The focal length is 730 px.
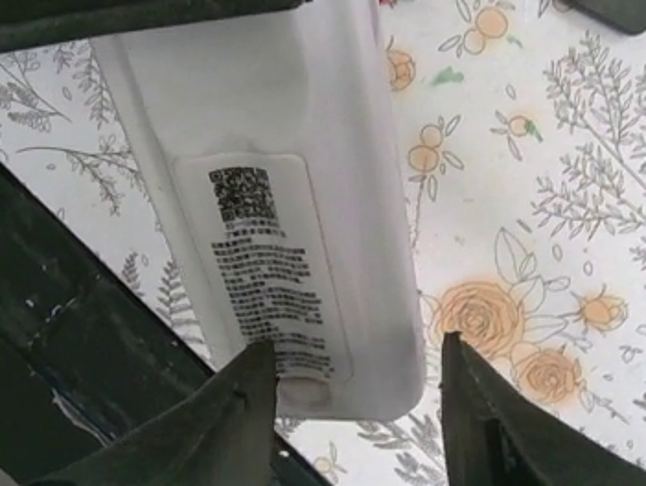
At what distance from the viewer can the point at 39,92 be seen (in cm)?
32.2

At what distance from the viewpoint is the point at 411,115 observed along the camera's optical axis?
0.303 m

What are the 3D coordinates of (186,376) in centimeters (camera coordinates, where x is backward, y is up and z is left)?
(-34.9, -6.4, 6.5)

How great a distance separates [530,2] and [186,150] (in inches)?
8.22

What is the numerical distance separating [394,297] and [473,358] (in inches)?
0.77

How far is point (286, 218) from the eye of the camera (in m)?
0.128

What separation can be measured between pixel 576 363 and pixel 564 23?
14.8cm

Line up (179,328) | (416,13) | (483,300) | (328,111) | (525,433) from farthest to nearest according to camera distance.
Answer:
(179,328) > (483,300) > (416,13) > (328,111) > (525,433)

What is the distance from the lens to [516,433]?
93 millimetres

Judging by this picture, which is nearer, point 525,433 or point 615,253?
point 525,433

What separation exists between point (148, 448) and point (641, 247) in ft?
0.874

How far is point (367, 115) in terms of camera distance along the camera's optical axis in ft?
0.389

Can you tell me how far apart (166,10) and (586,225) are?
9.69 inches

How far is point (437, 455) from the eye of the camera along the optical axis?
0.341 meters

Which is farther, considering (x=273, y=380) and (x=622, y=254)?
(x=622, y=254)

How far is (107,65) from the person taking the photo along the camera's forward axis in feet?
0.403

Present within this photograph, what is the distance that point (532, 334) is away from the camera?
0.319 meters

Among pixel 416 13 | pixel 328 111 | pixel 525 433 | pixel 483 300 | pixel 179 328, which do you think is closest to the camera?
pixel 525 433

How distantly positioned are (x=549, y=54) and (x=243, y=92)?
20.9 centimetres

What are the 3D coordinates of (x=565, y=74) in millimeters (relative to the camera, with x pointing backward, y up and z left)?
(-290, 68, -99)

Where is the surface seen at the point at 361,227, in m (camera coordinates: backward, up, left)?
(-0.129, 0.003, -0.007)

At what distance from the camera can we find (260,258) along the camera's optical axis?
0.136 metres

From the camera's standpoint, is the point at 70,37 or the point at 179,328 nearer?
the point at 70,37
